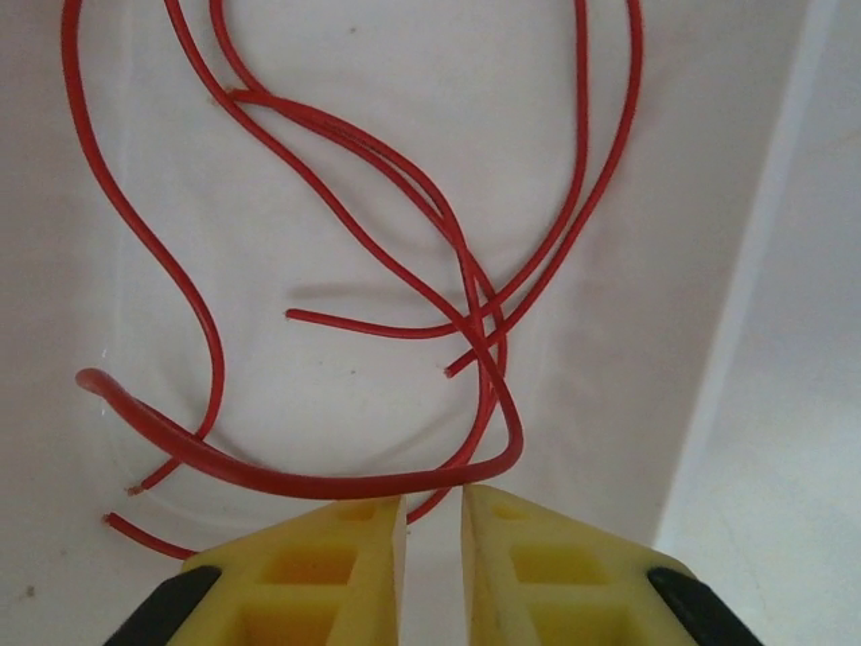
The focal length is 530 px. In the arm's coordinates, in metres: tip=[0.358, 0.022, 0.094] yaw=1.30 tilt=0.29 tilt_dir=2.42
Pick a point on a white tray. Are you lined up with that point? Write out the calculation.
White tray: pixel (713, 338)
Where the gripper would land: (403, 383)
Error right in the picture ~ 0.105 m
Error up in the picture ~ 0.011 m
Picture right, in the arm's axes = (cos(yaw), sin(yaw)) = (cos(1.30), sin(1.30)) = (0.267, 0.964)
Picture up, in the arm's axes = (-sin(yaw), cos(yaw)) = (-0.964, 0.267)
Move = error right * picture right + error up * picture up = 0.105 * (0.267, 0.964) + 0.011 * (-0.964, 0.267) = (0.017, 0.104) m
New position = tip + move = (0.358, 0.022) + (0.017, 0.104) = (0.375, 0.126) m
Length of the move = sqrt(0.017**2 + 0.104**2) = 0.105 m
Lined up (within 0.02 m)? 0.105 >= 0.02, so no
